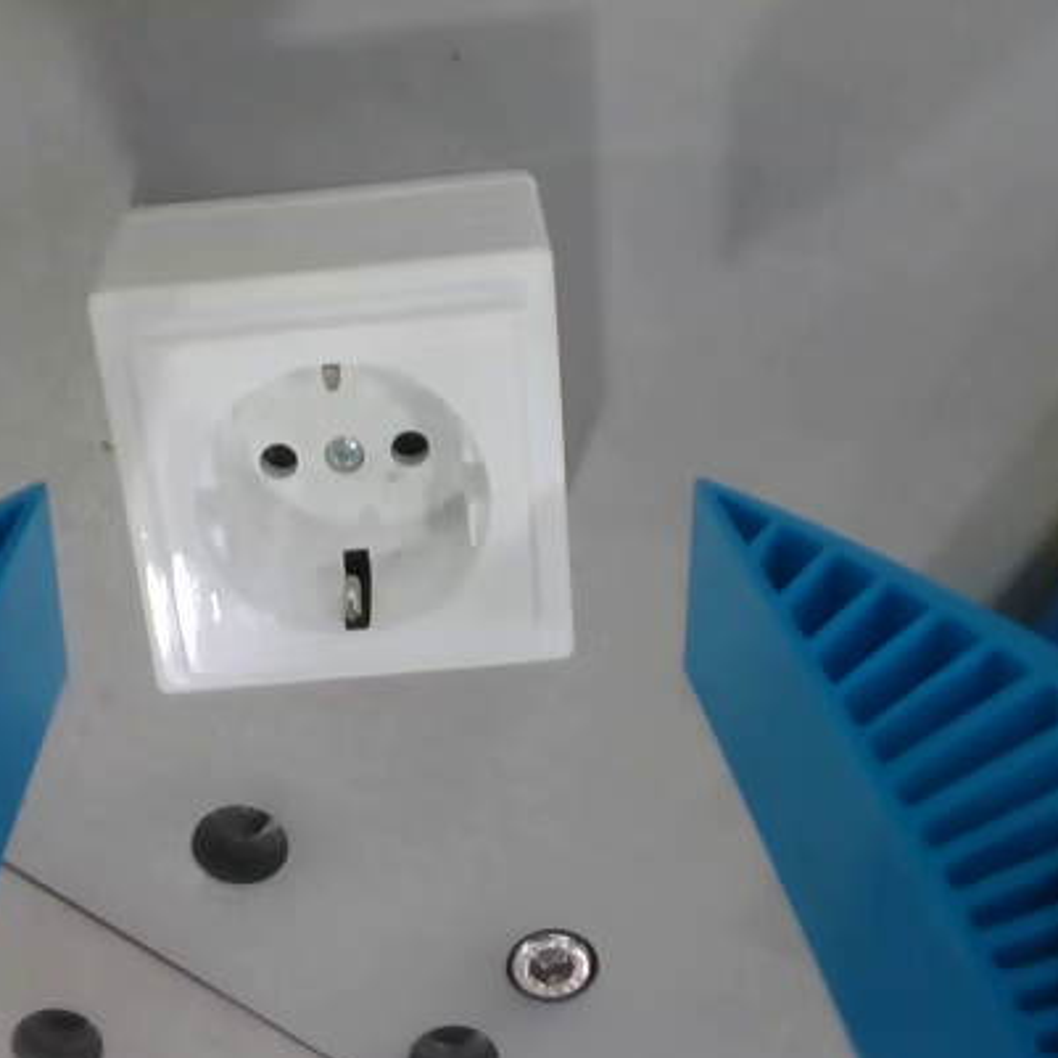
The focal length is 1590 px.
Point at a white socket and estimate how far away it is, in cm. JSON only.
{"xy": [333, 360], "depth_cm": 20.8}
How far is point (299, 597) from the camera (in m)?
0.229
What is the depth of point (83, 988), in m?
0.315
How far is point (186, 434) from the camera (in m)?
0.216
